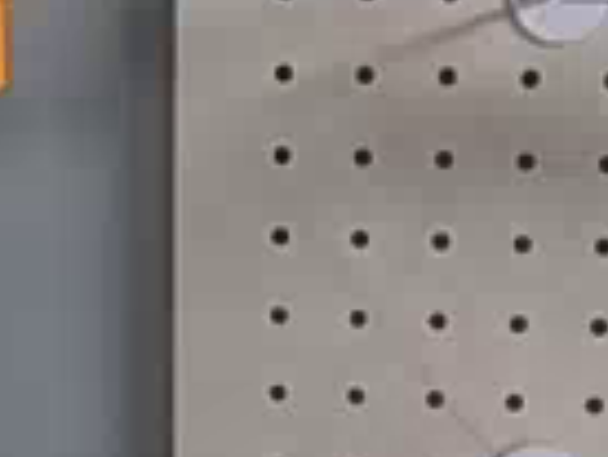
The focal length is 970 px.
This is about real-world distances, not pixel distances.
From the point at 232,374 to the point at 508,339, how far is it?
4.00 inches

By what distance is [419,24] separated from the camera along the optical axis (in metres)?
0.34

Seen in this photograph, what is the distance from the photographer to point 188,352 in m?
0.36

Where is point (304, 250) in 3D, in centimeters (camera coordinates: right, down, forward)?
(0.1, 0.8, 35.0)

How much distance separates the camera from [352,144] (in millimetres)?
345

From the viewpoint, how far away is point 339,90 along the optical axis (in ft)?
1.13

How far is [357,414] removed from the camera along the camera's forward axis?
0.35m

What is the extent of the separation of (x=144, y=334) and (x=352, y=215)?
103 millimetres

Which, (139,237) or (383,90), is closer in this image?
(383,90)

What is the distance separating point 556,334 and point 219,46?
0.16 meters

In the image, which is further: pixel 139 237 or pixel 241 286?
pixel 139 237

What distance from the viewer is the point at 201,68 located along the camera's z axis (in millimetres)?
350

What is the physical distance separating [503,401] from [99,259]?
0.548 ft

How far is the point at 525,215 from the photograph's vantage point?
1.114ft

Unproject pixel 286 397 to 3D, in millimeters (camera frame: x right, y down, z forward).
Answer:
(-6, 63, 354)

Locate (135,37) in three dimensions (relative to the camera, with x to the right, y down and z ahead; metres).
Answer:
(-0.064, -0.073, 0.379)

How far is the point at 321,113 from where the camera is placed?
34.6 centimetres

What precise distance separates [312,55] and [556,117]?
0.290 ft

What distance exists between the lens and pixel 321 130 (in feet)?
1.14
